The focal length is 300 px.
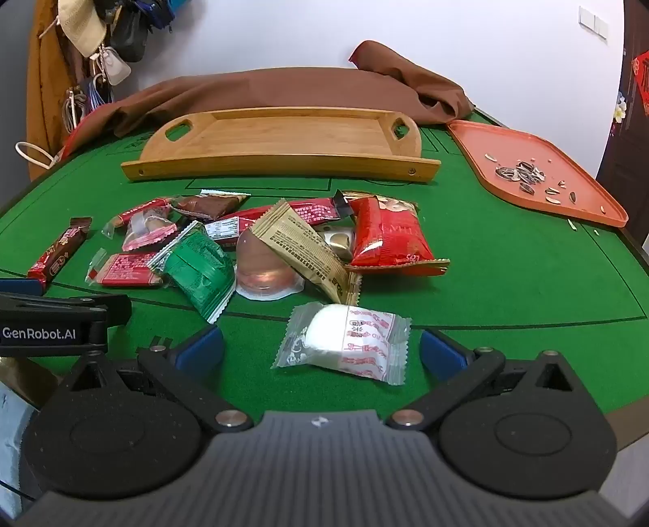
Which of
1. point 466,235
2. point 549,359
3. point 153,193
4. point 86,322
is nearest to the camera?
point 549,359

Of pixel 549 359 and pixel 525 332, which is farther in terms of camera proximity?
pixel 525 332

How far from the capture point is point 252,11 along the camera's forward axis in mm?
777

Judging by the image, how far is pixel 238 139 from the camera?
40.1cm

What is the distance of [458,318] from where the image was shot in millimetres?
170

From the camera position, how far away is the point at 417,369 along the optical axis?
0.143 m

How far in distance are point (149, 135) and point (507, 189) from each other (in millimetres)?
626

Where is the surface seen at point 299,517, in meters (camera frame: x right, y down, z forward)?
(-0.003, 0.038, 0.032)

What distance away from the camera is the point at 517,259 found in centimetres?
21.3

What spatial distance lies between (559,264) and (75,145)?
816 mm

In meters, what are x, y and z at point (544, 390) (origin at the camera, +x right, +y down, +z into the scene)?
(0.055, 0.033, 0.054)

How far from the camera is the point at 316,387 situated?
0.137 meters

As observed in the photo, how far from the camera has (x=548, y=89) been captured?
0.782 meters

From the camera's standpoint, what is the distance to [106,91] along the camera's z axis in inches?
27.06

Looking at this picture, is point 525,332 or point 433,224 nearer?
point 525,332

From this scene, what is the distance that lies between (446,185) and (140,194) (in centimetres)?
35.0

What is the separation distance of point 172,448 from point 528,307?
0.216 m

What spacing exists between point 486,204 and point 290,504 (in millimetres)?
320

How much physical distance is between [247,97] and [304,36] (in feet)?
1.856

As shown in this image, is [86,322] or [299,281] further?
[299,281]

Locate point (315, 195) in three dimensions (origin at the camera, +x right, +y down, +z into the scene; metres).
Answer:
(-0.005, -0.060, 0.285)

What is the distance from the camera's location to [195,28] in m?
0.811

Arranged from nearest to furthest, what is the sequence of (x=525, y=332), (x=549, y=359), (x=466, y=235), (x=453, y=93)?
(x=549, y=359)
(x=525, y=332)
(x=466, y=235)
(x=453, y=93)
